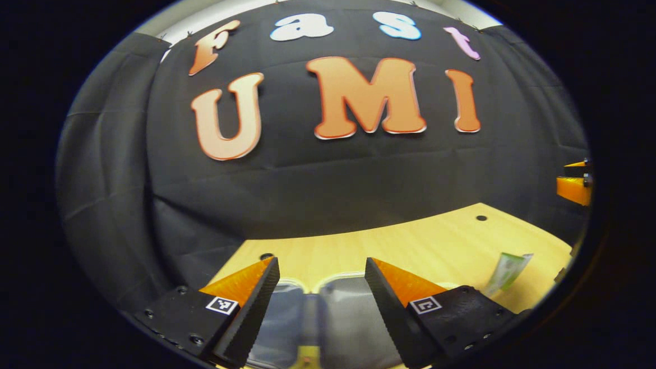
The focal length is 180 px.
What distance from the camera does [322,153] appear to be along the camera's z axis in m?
0.582

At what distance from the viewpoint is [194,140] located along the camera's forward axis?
54.3 centimetres

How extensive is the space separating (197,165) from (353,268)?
2.348 feet

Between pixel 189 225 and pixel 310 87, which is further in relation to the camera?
pixel 189 225

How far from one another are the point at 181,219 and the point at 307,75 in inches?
34.24

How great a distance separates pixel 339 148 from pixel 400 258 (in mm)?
452

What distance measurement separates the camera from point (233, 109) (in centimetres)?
51.7

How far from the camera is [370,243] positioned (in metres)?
0.607

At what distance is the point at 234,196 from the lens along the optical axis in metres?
0.628

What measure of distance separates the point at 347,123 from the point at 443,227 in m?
0.573

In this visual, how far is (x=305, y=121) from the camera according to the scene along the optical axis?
543 millimetres

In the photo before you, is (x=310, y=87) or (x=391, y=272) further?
(x=310, y=87)

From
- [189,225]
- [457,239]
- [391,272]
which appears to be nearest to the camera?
[391,272]

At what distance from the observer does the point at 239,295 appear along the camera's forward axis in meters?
0.078

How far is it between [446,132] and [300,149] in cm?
56.2

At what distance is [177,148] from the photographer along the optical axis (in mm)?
546

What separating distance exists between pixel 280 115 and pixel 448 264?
74.0 cm

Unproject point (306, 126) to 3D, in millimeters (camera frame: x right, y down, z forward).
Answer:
(-69, -213, 549)

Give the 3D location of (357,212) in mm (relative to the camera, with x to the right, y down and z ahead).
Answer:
(114, 119, 664)

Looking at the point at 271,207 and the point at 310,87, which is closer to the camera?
the point at 310,87

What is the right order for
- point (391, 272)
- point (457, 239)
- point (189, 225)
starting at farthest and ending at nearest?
point (189, 225) → point (457, 239) → point (391, 272)

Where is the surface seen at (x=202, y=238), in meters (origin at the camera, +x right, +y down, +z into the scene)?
(-0.575, 0.283, 0.646)

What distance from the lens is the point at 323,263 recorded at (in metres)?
0.539
